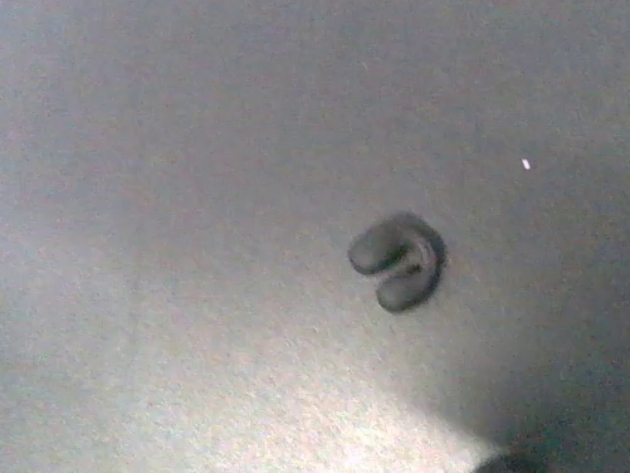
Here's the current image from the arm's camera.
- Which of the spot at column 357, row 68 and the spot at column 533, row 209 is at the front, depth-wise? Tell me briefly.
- I'd say the spot at column 533, row 209.
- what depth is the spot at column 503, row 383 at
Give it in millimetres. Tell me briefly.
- 144mm from the camera.
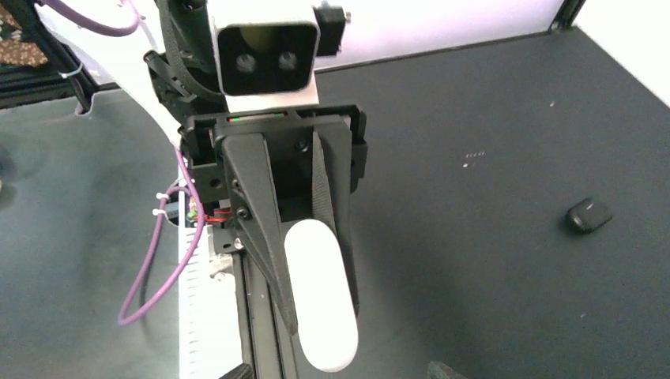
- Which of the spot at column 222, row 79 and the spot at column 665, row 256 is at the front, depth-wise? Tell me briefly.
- I'd say the spot at column 222, row 79.
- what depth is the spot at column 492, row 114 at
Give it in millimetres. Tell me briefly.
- 592mm from the camera.
